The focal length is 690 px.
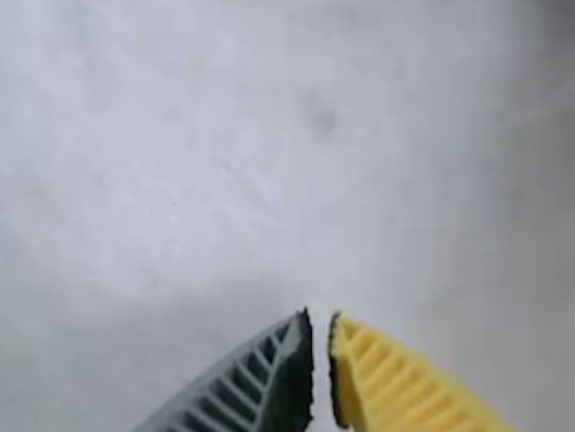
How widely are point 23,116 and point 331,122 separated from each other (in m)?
0.071

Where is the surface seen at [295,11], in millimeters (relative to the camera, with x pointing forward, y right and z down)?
(162, 2, -48)

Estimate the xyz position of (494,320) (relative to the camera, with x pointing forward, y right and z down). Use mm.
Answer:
(146, 44, 23)

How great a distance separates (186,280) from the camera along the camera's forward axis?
0.156m

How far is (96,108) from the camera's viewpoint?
0.165m

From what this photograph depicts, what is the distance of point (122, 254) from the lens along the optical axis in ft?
0.522

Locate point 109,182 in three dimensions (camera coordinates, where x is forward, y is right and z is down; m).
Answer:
(0.162, -0.040, -0.008)

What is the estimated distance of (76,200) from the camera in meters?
0.162

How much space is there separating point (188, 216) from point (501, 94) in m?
0.076

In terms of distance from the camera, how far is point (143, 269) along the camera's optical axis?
15.8 cm

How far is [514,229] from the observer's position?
14.8cm

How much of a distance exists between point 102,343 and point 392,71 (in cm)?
8.8

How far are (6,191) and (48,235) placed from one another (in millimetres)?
14

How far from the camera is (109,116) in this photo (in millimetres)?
164

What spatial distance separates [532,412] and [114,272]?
95mm

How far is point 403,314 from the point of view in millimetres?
149

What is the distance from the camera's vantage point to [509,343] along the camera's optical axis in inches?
5.69
